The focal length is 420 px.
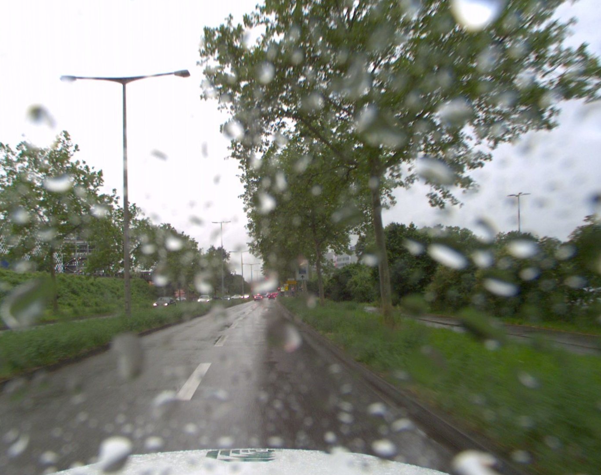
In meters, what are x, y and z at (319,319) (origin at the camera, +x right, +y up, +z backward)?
(0.57, -2.93, -15.10)

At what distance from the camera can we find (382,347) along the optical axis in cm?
787

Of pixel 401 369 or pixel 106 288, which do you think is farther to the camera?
pixel 106 288

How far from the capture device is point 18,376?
6321 mm

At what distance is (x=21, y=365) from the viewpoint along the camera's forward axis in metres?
6.62

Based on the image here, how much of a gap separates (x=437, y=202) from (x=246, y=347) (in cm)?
763

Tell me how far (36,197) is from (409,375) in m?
24.8

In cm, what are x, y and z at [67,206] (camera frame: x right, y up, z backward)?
(-1492, 202, -2529)

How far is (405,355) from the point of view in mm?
6836

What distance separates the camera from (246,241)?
1646 inches

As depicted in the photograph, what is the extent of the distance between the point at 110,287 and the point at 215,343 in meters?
68.0

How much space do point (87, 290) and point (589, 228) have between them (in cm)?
6306

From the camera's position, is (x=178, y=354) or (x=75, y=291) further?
(x=75, y=291)

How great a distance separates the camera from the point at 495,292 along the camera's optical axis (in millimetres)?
20427

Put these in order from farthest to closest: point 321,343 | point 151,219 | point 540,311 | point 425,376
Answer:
point 151,219 → point 540,311 → point 321,343 → point 425,376

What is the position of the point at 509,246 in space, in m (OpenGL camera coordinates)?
(8.89, -0.54, -20.23)

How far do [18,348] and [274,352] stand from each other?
563 cm

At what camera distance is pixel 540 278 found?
18347 millimetres

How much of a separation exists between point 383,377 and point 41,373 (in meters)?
6.13

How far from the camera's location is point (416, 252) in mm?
34955

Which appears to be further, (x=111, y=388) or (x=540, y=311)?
(x=540, y=311)

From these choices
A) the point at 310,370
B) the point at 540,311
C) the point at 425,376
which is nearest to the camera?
the point at 425,376

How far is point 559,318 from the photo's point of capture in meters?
17.4
